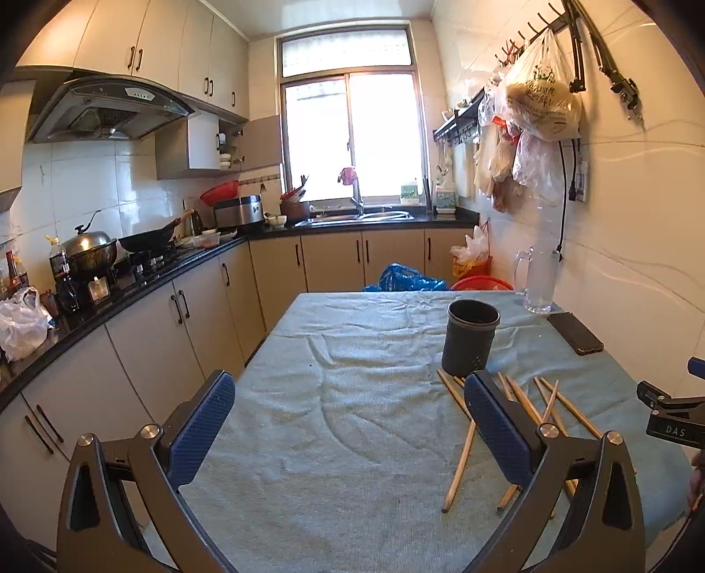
Prompt: How far is the spot at pixel (452,350) from me, looking through this camera? Tell me briefly.
Response: Somewhere near 380 millimetres.

Prompt: Checking: how far is the spot at pixel (170,226) from my camera right now? Tell me briefly.
Response: That's 1069 millimetres.

Prompt: Can you tell if the spot at pixel (404,213) is more than 1000 millimetres away from the camera? (yes/no)
Response: Yes

Prompt: Verify: the spot at pixel (175,102) has smaller depth from the camera than the spot at pixel (368,188). (yes/no)
Response: Yes

Prompt: What's the z-distance of the spot at pixel (525,316) from the camera? Tell me briefly.
Response: Close to 535 millimetres.

